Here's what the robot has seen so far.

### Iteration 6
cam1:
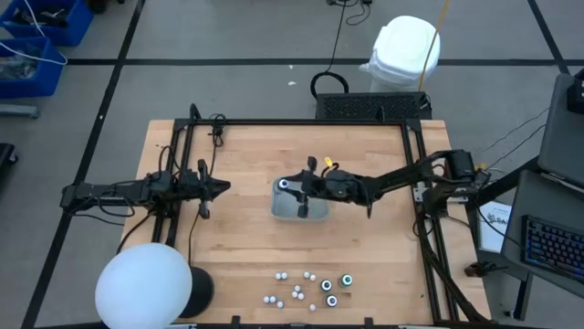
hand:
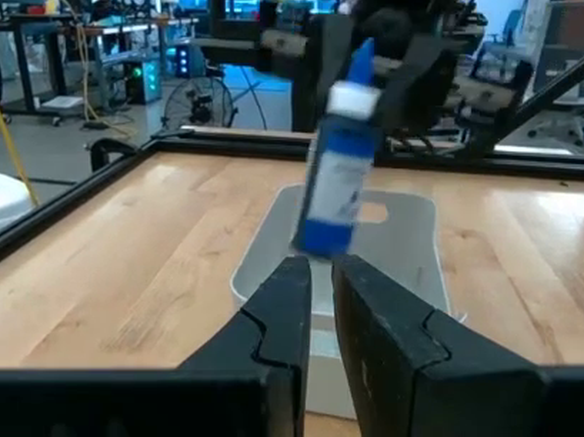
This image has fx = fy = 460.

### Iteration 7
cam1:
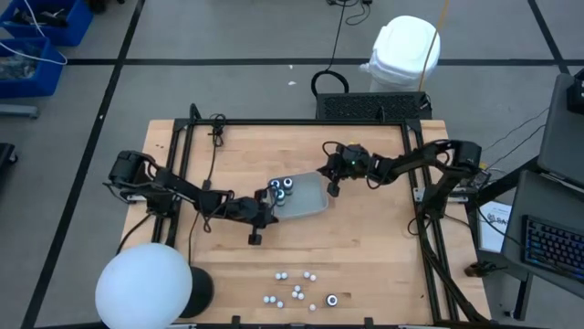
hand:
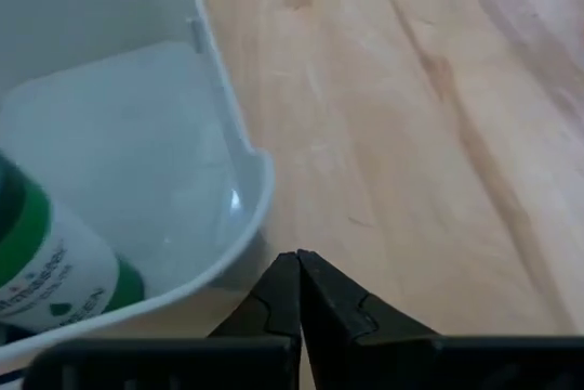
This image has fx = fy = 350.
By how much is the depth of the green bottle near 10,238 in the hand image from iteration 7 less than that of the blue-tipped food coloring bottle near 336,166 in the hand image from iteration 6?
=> 170 mm
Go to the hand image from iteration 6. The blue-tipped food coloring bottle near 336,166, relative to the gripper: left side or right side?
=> right
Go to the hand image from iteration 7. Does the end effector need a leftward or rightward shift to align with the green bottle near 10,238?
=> left
